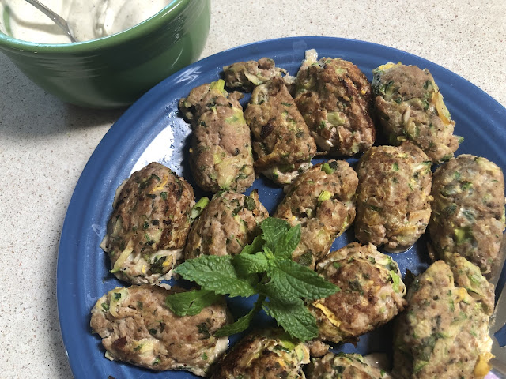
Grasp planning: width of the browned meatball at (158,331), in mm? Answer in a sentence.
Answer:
The true width of the browned meatball at (158,331) is 45 millimetres.
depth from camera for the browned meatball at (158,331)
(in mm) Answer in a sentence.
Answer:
From the lens, the browned meatball at (158,331) is about 348 millimetres away.
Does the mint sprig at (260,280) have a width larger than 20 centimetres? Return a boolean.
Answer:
False
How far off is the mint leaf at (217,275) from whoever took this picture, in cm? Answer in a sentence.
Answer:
The mint leaf at (217,275) is at a depth of 34.1 centimetres.
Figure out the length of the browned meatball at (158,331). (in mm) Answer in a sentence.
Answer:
The estimated length of the browned meatball at (158,331) is 78 millimetres.
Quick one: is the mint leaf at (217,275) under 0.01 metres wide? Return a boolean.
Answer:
False
